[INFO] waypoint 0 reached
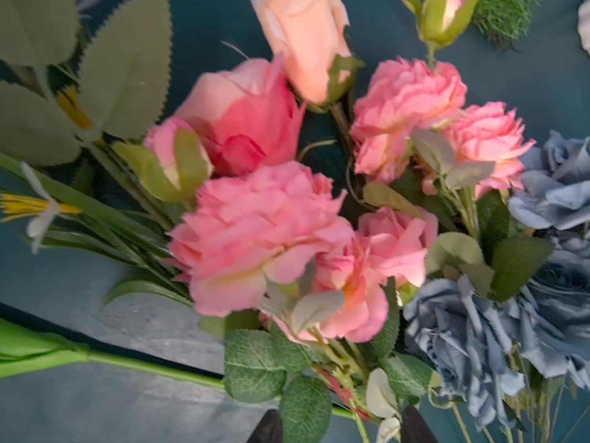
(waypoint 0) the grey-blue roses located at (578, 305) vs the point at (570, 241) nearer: the grey-blue roses located at (578, 305)
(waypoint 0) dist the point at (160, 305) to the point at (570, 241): 25 cm
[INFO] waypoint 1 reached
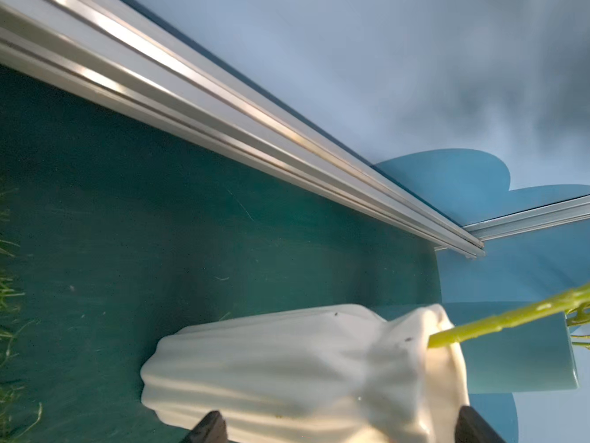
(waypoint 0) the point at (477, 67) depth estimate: 23 cm
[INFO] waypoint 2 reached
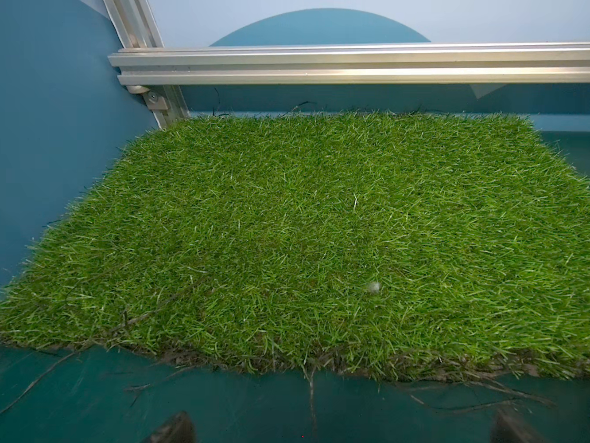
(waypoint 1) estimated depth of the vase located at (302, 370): 11 cm
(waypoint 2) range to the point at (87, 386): 19 cm
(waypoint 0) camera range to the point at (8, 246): 16 cm
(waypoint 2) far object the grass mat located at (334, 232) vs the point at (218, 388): the grass mat located at (334, 232)
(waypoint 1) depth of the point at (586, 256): 48 cm
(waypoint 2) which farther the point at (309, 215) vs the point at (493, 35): the point at (493, 35)
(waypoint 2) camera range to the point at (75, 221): 29 cm
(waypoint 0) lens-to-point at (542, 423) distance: 24 cm
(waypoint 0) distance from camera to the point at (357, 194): 19 cm
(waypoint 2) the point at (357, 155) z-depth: 30 cm
